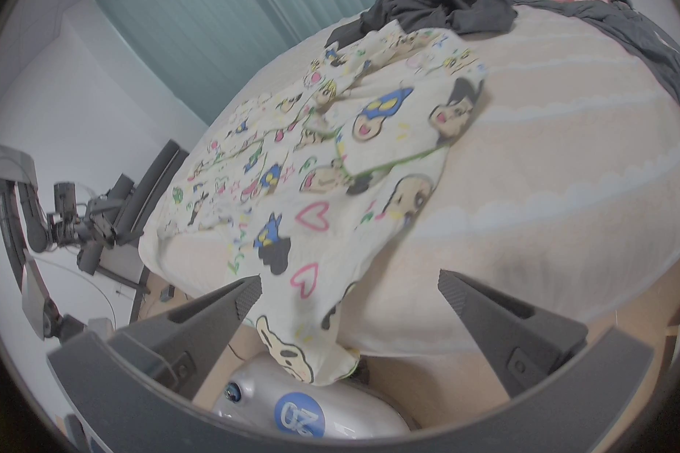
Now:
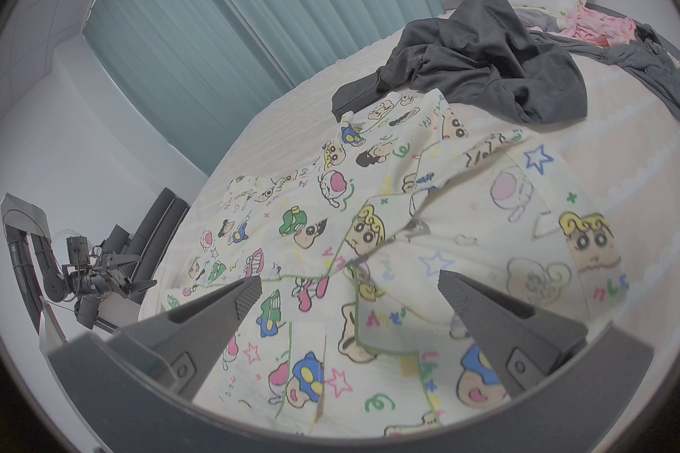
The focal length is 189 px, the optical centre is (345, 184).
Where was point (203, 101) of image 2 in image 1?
[210, 55]
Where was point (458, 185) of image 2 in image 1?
[388, 63]
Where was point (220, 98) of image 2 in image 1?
[227, 52]
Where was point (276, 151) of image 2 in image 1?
[277, 83]
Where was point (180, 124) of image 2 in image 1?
[187, 78]
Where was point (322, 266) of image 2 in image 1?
[295, 117]
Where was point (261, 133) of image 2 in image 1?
[266, 77]
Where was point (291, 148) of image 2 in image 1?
[290, 77]
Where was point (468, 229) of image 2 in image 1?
[386, 79]
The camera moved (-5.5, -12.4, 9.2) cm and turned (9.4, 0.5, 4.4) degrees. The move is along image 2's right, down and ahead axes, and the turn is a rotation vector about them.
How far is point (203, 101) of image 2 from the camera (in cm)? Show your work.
Match in image 1: (210, 55)
Lens distortion: too large to triangulate
Depth by eye: about 144.1 cm
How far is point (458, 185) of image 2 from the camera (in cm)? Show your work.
Match in image 1: (388, 63)
Lens distortion: too large to triangulate
Depth by eye: about 14.8 cm
